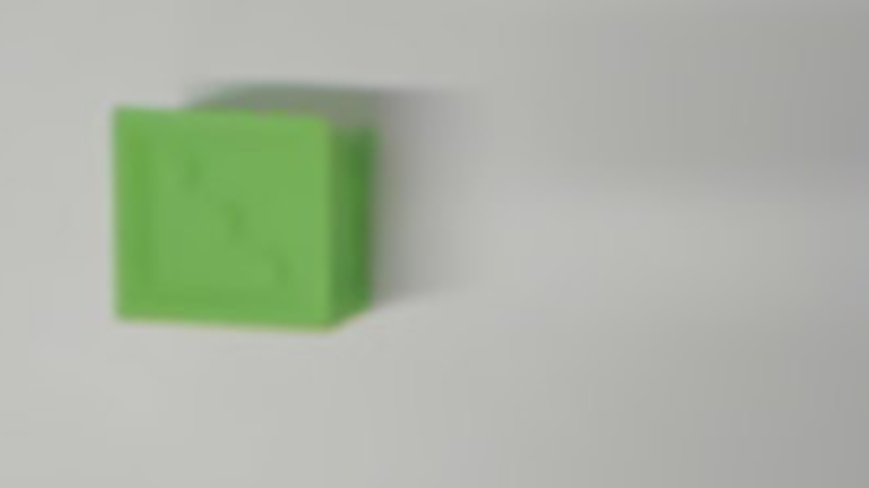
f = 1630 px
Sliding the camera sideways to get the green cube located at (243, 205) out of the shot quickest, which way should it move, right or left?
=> right
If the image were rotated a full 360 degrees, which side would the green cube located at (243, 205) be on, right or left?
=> left
